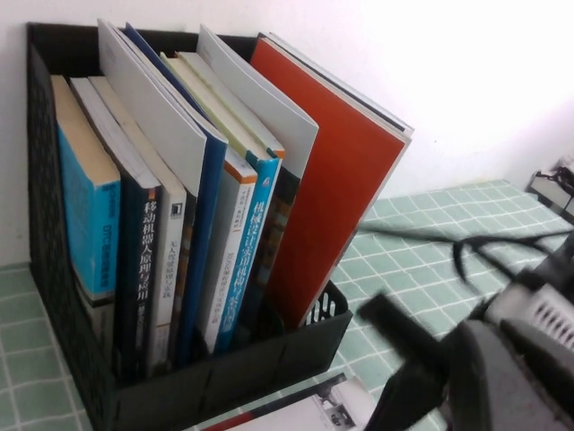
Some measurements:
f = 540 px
deeper of the spot at pixel <109, 187> and the spot at pixel <30, 288>: spot at pixel <30, 288>
